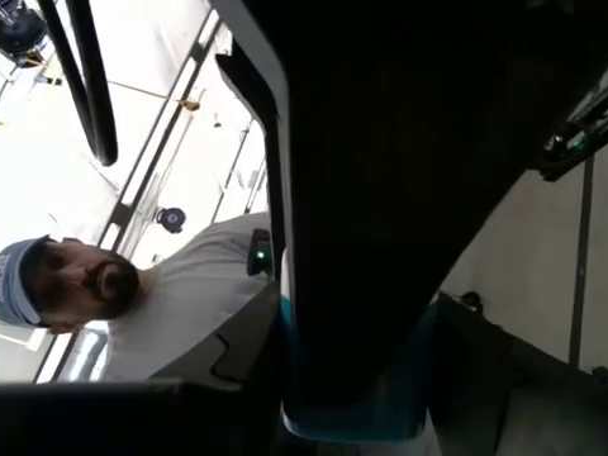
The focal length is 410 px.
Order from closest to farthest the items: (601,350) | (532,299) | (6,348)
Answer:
1. (601,350)
2. (532,299)
3. (6,348)

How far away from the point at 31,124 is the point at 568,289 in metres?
3.168

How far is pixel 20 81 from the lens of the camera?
2.506 metres

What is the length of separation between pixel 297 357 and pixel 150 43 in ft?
11.424

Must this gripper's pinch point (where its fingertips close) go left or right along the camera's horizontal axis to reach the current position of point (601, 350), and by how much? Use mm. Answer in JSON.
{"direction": "right", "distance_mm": 1115}

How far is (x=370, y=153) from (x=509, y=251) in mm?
2664

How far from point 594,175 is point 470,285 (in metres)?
1.114

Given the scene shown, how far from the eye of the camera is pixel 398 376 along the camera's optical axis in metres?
0.084

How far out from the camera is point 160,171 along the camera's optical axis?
2.951 m

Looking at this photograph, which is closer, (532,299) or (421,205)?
(421,205)

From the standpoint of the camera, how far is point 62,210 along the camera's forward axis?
294.9cm

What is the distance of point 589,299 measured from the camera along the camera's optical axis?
167.7 cm

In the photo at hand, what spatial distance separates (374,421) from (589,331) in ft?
6.376

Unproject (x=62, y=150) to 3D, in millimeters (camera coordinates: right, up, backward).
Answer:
(-1706, 551, -2935)

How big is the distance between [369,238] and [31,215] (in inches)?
106.11

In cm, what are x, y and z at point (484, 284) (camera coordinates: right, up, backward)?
(114.2, -35.7, -258.6)

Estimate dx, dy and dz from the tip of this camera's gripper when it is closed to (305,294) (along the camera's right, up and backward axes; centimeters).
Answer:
(-1.2, 0.8, 3.8)

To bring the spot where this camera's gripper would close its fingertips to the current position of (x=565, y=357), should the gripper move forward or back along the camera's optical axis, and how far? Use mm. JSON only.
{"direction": "forward", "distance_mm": 1594}

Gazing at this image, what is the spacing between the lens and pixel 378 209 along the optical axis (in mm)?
61

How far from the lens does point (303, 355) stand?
3.13 inches

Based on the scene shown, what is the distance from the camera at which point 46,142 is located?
9.111 ft

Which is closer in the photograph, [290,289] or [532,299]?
[290,289]

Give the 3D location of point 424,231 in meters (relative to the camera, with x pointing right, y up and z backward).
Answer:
(0.018, 0.000, -0.062)

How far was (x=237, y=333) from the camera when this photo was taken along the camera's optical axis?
0.247 ft

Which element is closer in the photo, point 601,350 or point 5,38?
point 601,350

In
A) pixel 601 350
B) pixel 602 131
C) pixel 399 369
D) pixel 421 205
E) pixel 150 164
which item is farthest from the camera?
pixel 150 164

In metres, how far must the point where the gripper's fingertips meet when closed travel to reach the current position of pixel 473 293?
2.843
